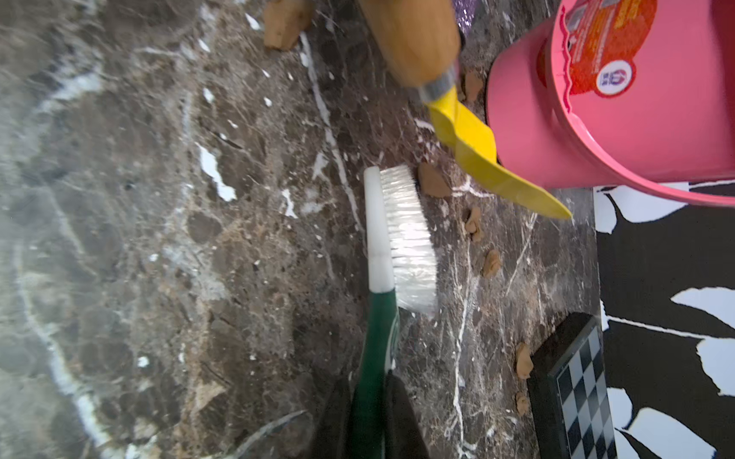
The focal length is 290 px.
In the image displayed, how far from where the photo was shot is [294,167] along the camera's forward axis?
189 millimetres

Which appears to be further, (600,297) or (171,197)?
(600,297)

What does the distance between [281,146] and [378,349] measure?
0.452 ft

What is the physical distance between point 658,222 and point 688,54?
38.7cm

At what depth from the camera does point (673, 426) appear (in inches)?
18.04

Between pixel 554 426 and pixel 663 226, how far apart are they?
0.347m

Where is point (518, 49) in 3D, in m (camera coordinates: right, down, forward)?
(0.151, -0.169, 0.291)

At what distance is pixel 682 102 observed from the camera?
0.633 ft

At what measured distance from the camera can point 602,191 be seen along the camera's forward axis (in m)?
0.511

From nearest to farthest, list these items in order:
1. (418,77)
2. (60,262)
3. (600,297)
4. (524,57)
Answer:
(418,77)
(60,262)
(524,57)
(600,297)

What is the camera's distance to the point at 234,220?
0.167 metres

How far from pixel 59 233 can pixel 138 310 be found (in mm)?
46

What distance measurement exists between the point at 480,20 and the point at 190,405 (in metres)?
0.408

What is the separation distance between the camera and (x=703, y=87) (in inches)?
7.20

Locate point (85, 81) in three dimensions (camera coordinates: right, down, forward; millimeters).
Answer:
(-132, -65, 131)

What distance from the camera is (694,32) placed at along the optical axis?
0.587 feet

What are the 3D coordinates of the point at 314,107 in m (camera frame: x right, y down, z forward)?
(-0.037, -0.079, 0.199)

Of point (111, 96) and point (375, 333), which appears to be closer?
point (375, 333)

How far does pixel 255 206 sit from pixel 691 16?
288mm

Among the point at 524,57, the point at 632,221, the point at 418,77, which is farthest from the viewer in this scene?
the point at 632,221

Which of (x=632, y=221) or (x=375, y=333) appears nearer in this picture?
(x=375, y=333)

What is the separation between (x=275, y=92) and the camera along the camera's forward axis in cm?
18.3

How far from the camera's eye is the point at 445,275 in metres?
0.271
